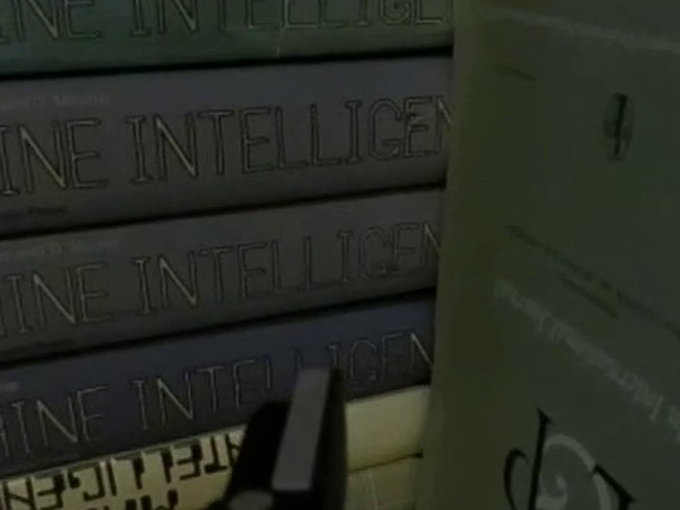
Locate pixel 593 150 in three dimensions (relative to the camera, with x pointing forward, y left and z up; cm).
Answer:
(22.9, -6.1, 2.5)

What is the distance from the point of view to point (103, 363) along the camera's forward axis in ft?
0.99

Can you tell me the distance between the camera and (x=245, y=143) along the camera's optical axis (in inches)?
11.27

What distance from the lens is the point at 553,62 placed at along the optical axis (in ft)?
0.80

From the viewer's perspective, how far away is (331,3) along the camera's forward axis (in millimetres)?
280

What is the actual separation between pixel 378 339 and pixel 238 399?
5.1 centimetres

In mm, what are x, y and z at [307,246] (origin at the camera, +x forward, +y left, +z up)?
(307, 10, 3)

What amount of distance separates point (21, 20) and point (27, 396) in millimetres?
110

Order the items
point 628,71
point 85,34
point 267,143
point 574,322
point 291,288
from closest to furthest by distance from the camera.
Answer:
point 628,71 → point 574,322 → point 85,34 → point 267,143 → point 291,288

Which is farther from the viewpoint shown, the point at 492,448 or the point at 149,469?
the point at 149,469

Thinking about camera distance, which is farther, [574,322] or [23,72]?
[23,72]

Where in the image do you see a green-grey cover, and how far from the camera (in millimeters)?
(660, 204), 204 millimeters

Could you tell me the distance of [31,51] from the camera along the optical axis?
0.857 feet

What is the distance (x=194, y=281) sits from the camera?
30.0cm

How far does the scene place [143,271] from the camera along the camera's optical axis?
0.29 m

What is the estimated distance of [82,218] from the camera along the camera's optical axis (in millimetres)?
281

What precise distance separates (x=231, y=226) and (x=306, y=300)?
0.04 meters

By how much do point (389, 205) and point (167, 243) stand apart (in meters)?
0.07
